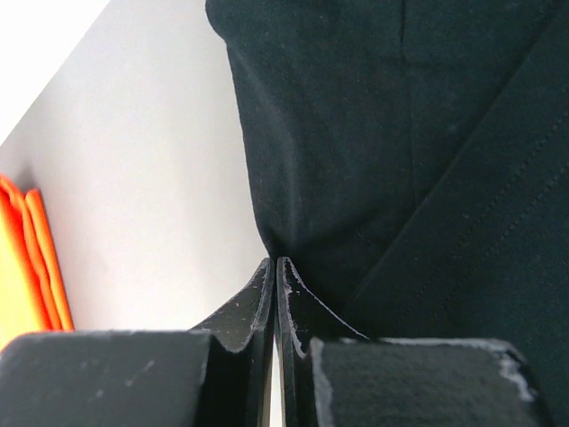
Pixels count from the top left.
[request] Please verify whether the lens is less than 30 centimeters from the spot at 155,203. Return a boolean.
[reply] True
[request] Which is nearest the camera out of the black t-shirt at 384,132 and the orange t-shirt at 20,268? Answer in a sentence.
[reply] Depth-wise, of the black t-shirt at 384,132 and the orange t-shirt at 20,268, the nearer is the black t-shirt.
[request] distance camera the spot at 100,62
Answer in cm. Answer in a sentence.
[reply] Measured from the camera, the spot at 100,62 is 22.7 centimeters away.
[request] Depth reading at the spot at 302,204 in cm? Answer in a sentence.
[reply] The spot at 302,204 has a depth from the camera of 14.1 centimeters.
